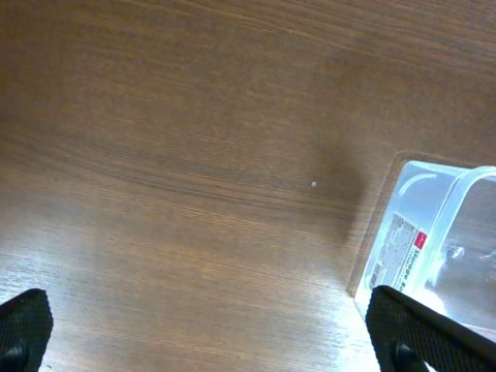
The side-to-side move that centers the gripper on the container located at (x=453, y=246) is 249 millimetres to the right.
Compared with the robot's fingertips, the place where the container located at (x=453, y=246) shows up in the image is higher.
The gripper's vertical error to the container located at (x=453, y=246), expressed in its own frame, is 134 millimetres down.
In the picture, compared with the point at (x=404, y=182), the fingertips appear lower.
